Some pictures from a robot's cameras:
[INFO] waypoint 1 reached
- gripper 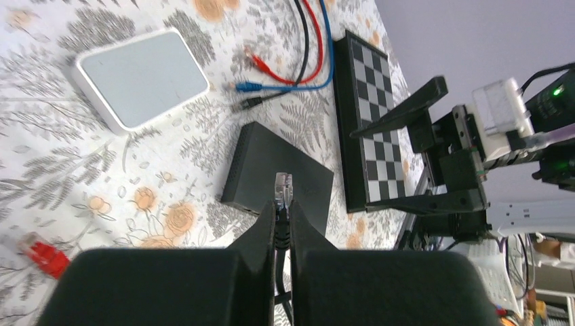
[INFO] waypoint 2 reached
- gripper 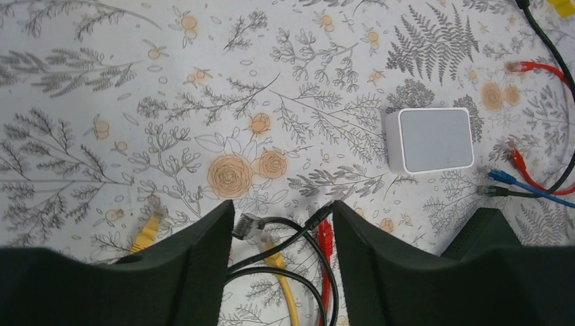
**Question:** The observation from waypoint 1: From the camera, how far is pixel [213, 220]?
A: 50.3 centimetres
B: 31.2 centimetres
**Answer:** B: 31.2 centimetres

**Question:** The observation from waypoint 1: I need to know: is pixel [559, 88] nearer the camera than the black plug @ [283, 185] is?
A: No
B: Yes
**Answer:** A: No

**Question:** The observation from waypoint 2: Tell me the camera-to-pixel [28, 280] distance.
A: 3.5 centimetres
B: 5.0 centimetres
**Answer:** A: 3.5 centimetres

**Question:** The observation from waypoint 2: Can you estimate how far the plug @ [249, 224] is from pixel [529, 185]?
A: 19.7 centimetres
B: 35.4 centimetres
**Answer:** B: 35.4 centimetres

